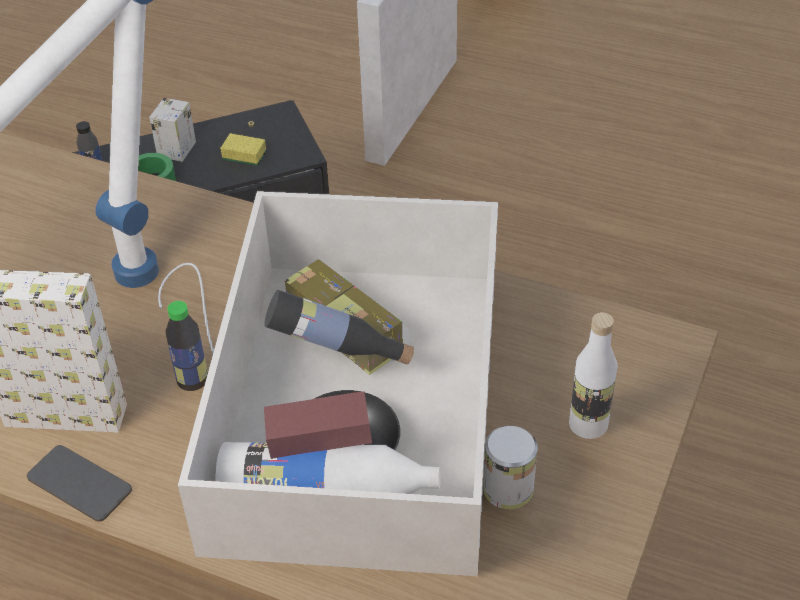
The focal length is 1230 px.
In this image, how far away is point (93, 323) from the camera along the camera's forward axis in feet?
5.781

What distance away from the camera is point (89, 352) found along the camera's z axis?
177.6 centimetres

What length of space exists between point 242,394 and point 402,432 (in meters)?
0.267

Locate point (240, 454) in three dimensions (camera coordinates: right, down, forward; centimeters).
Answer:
(-22.5, 21.8, 173.1)

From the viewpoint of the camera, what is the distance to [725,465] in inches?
113.16

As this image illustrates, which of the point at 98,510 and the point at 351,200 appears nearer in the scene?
the point at 98,510

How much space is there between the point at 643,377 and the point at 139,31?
95.5 cm

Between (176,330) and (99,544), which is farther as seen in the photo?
(99,544)

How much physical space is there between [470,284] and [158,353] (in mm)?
540

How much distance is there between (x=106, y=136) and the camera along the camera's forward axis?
3808 millimetres

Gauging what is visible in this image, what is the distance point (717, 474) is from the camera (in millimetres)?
2857

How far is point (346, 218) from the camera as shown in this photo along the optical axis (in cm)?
205.4

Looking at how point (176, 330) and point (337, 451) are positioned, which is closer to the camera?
point (337, 451)

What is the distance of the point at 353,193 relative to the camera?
3.592 meters

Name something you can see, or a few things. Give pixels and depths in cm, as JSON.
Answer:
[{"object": "bottle", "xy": [331, 328], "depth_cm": 185.1}]

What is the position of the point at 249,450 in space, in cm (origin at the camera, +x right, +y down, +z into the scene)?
(-21.3, 21.3, 173.5)

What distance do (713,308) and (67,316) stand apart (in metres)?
1.986

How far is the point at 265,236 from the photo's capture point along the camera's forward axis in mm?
2083
